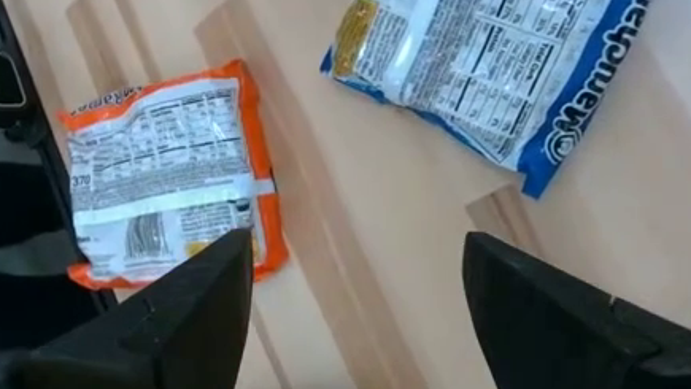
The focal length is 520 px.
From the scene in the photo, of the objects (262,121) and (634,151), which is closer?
(634,151)

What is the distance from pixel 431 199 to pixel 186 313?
173 millimetres

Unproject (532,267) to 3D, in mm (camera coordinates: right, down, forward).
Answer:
(31, 12, 89)

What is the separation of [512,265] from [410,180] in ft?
0.480

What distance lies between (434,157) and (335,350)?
108mm

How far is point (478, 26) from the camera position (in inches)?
7.18

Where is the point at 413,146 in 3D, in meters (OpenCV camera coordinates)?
(0.030, -0.021, 0.231)

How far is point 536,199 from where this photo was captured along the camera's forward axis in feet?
0.682

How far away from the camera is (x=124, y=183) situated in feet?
0.893

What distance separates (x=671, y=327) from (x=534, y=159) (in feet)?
0.405

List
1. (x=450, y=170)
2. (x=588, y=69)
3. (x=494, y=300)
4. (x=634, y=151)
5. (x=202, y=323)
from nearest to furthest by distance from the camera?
(x=202, y=323), (x=494, y=300), (x=588, y=69), (x=634, y=151), (x=450, y=170)

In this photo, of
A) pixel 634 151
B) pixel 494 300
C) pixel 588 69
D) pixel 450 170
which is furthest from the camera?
pixel 450 170

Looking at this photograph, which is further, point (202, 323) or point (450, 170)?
point (450, 170)

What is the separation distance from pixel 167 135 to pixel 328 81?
0.286 feet

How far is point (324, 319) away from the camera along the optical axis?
0.861ft

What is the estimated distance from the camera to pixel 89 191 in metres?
0.285

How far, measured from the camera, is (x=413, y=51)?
7.65 inches

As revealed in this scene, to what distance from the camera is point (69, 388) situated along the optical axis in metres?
0.040

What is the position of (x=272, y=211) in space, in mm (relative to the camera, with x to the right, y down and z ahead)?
(-38, 9, 263)

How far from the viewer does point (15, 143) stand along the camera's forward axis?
1.164ft

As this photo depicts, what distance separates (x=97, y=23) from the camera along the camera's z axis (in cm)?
31.2

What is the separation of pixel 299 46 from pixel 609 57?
13.8 cm

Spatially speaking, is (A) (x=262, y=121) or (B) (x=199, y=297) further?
(A) (x=262, y=121)
